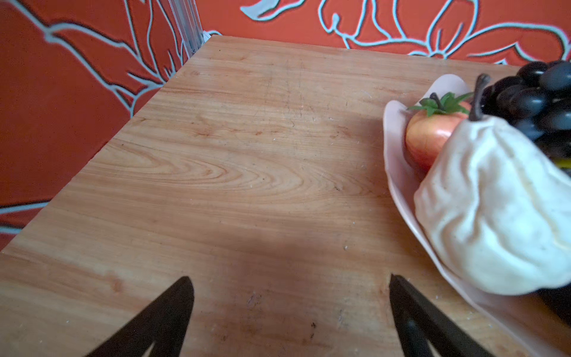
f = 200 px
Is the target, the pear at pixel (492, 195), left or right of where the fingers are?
right
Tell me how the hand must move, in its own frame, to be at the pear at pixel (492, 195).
0.092 m to the right, then 0.039 m up, then 0.014 m forward
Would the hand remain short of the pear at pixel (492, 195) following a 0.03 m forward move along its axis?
no
